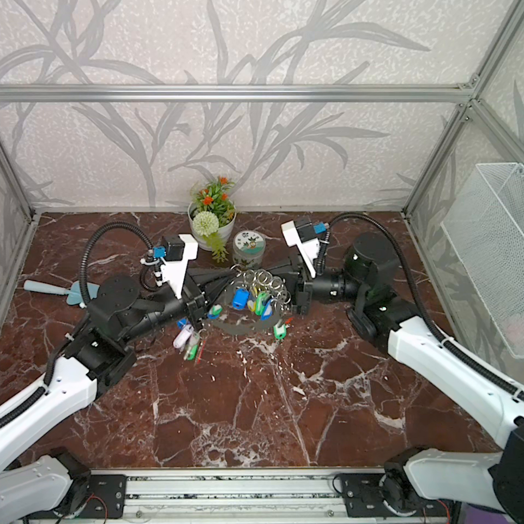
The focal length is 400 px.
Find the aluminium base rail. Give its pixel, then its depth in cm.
(174, 498), 75.9 cm
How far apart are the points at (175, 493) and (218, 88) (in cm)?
89.2
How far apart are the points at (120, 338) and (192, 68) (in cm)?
67.5
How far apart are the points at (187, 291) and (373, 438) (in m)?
0.546
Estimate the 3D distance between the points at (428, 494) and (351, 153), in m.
0.835
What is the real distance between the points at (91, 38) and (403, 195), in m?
0.989
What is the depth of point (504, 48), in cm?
87.8
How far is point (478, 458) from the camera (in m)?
0.527
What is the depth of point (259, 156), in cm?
114.4
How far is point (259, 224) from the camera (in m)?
1.214
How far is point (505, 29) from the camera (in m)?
0.859
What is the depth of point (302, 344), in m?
0.960
